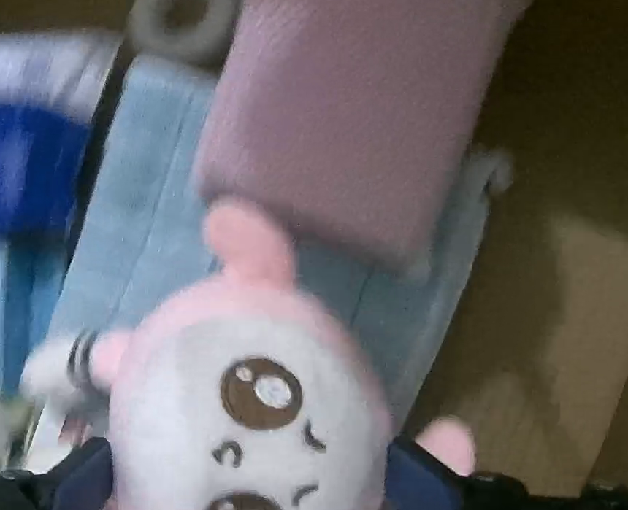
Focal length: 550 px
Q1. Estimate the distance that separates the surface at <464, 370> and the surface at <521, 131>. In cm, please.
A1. approx. 9 cm

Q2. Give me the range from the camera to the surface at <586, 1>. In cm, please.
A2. approx. 16 cm

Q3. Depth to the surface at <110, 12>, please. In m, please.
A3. approx. 0.22 m

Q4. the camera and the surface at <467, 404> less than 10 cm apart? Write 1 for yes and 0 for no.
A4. 0

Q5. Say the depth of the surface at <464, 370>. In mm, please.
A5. approx. 189 mm

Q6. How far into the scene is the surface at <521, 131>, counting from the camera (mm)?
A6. approx. 183 mm

